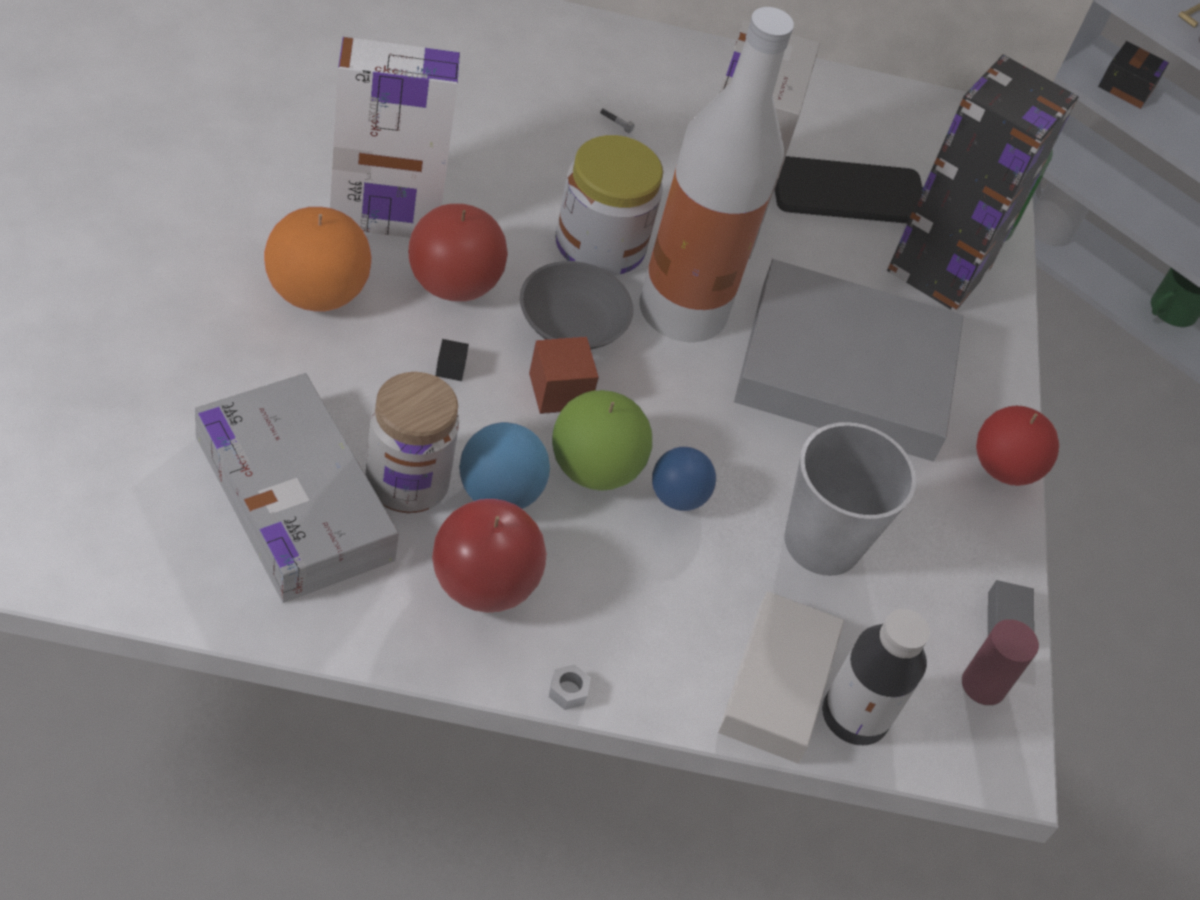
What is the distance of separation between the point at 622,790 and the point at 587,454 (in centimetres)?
94.5

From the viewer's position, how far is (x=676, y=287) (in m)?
1.339

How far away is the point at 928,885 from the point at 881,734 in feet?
3.200

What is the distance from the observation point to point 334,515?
1178 millimetres

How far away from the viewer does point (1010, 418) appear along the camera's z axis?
131.6 centimetres

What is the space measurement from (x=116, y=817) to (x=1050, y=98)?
1310mm

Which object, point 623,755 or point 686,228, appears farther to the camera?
point 686,228

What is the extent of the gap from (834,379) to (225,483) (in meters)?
0.483

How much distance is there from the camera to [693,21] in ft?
5.328

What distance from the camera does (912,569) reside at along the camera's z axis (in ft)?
4.206

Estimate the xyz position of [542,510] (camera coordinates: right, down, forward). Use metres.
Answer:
(-0.043, 0.045, 1.257)

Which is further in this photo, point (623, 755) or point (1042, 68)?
point (1042, 68)

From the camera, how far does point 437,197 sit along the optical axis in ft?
4.477

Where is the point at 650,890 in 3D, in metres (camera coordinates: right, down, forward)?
(0.060, 0.525, 2.001)

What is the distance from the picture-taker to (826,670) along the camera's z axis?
1.182 meters

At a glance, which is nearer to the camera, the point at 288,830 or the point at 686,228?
the point at 686,228

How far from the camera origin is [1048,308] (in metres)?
2.720
